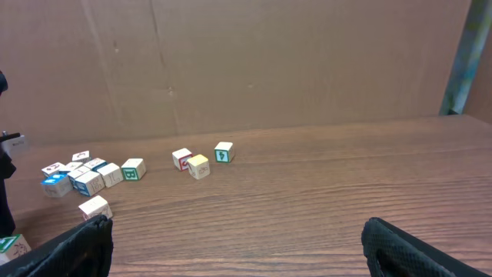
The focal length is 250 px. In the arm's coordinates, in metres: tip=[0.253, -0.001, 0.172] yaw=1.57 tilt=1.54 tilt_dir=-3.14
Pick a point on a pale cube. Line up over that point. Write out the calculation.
Pale cube: pixel (94, 208)
Going straight down, the gripper lands: below the image
Gap right in the image ≈ -0.230 m
Gap up in the image ≈ 0.204 m
Image right, in the arm's axes = (cos(yaw), sin(yaw)) = (cos(1.57), sin(1.57)) = (0.001, 1.000)
Image up, in the arm's axes = (-sin(yaw), cos(yaw)) = (-1.000, 0.001)
Move = gap right × image right + gap up × image up = -0.230 × (0.001, 1.000) + 0.204 × (-1.000, 0.001) = (-0.204, -0.230) m
New position = tip + move = (0.253, -0.001) + (-0.204, -0.230) = (0.049, -0.231) m
Distance to move = √((-0.204)² + (-0.230)²) = 0.307 m
Lined up before the move (within 0.02 m)? 0.307 ≥ 0.02, so no
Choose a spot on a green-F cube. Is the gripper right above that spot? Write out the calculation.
Green-F cube: pixel (224, 148)
Going straight down, the gripper lands: below the image
Gap right in the image ≈ -0.052 m
Gap up in the image ≈ 0.354 m
Image right, in the arm's axes = (cos(yaw), sin(yaw)) = (cos(1.57), sin(1.57)) = (0.001, 1.000)
Image up, in the arm's axes = (-sin(yaw), cos(yaw)) = (-1.000, 0.001)
Move = gap right × image right + gap up × image up = -0.052 × (0.001, 1.000) + 0.354 × (-1.000, 0.001) = (-0.354, -0.052) m
New position = tip + move = (0.253, -0.001) + (-0.354, -0.052) = (-0.101, -0.053) m
Distance to move = √((-0.354)² + (-0.052)²) = 0.358 m
Lined up (within 0.02 m)? 0.358 ≥ 0.02, so no
